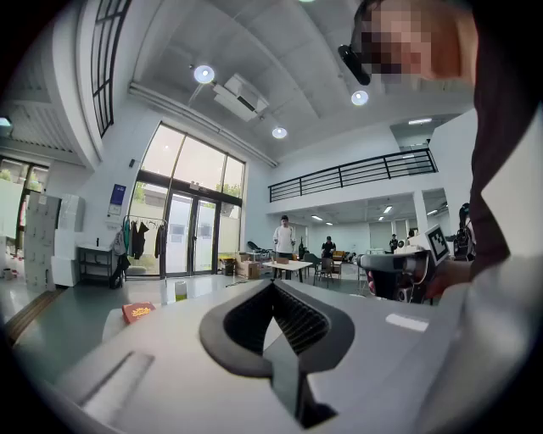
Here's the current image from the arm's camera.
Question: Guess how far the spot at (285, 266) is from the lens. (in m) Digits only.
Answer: 2.06

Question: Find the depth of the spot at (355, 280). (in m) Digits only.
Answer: 3.14

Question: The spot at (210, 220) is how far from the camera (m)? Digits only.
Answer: 3.87

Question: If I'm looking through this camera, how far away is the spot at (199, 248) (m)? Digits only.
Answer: 3.48

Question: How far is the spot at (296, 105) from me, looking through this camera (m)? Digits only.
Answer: 3.86

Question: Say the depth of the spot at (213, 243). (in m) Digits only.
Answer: 3.82

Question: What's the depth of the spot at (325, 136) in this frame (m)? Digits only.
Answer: 4.37

